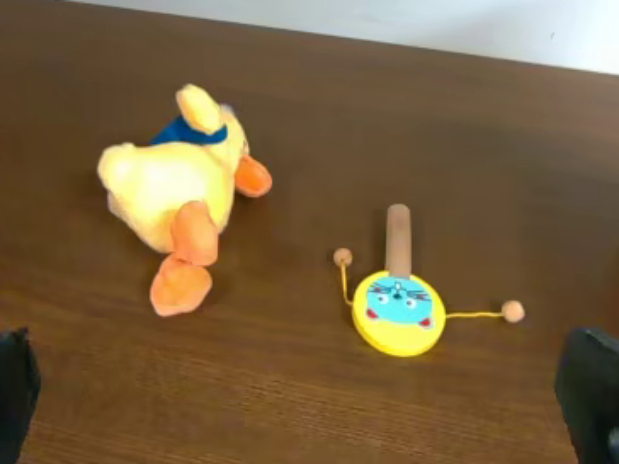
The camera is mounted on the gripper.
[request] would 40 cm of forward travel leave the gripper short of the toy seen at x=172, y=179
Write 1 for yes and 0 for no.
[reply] 0
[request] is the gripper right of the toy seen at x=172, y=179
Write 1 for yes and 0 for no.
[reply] 1
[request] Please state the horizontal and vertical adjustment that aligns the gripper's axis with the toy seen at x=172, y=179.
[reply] left by 7.1 cm / down by 7.0 cm
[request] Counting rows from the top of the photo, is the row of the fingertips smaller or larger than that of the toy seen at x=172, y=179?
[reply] larger
